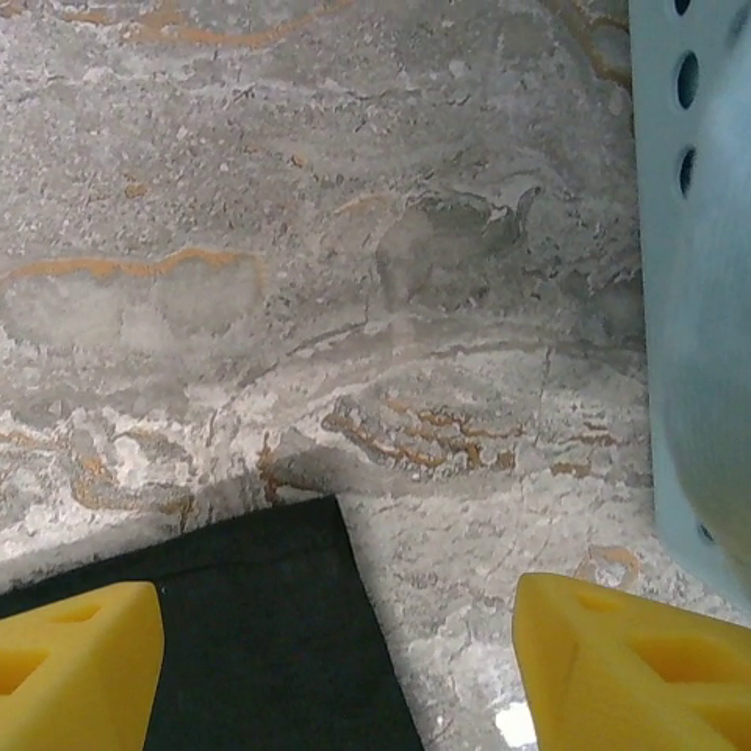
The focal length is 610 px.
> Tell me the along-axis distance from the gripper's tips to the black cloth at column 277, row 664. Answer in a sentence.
The approach-axis offset between the TCP and the black cloth at column 277, row 664 is 23 mm.
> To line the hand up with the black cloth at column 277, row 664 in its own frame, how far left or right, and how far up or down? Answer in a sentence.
The in-plane displacement from the gripper axis to the black cloth at column 277, row 664 amounts to 12 mm to the left and 41 mm down.
